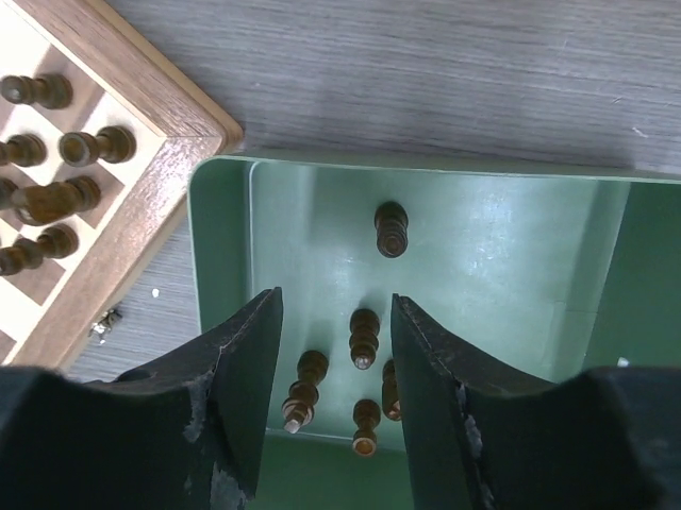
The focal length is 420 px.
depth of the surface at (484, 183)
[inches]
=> 8.0 inches
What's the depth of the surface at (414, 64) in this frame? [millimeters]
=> 191 millimeters
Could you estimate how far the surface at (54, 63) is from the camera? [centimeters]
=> 18.4 centimeters
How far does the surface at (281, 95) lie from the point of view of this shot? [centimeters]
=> 20.2 centimeters
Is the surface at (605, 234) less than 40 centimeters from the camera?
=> Yes
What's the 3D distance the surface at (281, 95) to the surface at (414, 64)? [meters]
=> 0.065 meters
